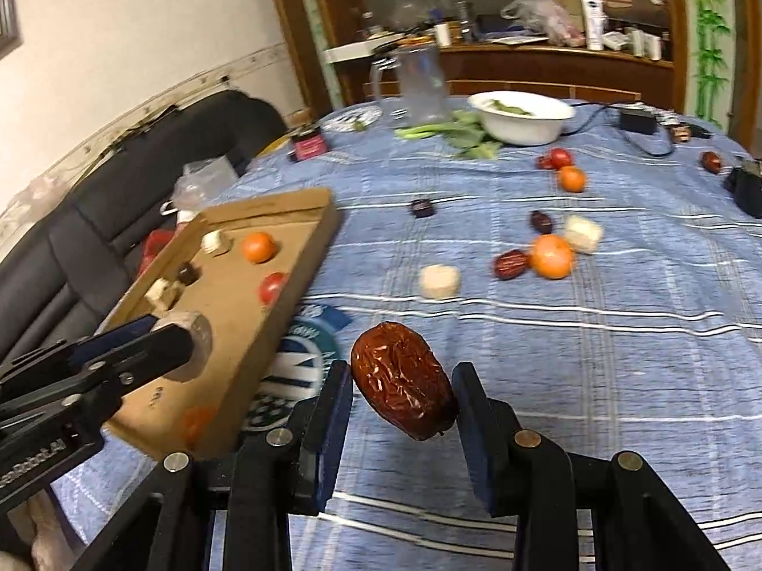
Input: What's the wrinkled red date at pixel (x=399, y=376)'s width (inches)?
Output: about 1 in
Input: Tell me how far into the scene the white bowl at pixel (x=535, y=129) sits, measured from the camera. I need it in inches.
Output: about 16 in
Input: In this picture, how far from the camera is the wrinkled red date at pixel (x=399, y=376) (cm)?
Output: about 11 cm
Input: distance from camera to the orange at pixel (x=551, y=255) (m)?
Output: about 0.25 m
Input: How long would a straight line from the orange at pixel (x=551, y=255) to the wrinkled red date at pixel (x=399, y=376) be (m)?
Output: about 0.19 m
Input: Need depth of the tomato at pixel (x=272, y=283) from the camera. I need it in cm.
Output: about 28 cm
